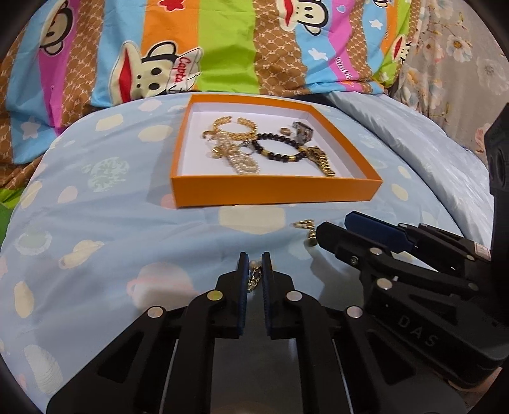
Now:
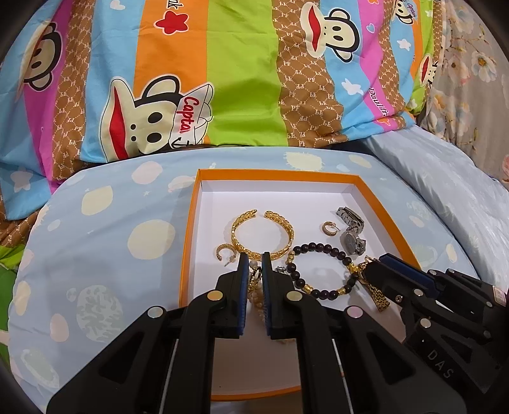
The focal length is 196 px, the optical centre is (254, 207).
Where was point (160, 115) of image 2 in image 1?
[159, 70]
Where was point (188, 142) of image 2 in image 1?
[181, 88]
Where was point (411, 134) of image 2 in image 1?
[378, 99]
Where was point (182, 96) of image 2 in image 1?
[178, 56]
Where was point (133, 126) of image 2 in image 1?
[139, 76]
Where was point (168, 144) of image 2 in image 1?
[165, 90]
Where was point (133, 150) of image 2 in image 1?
[136, 95]
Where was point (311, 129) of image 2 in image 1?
[280, 84]
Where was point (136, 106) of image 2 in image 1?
[142, 62]
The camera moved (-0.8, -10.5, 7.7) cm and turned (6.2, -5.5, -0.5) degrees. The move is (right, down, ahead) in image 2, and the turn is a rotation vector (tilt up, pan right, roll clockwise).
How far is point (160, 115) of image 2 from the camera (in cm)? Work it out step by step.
Match in image 1: (159, 70)
Lens distortion: too large to triangulate
Depth by eye: about 28.0 cm
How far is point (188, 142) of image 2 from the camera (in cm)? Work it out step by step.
Match in image 1: (181, 88)
Lens distortion: too large to triangulate
Depth by eye: about 30.2 cm
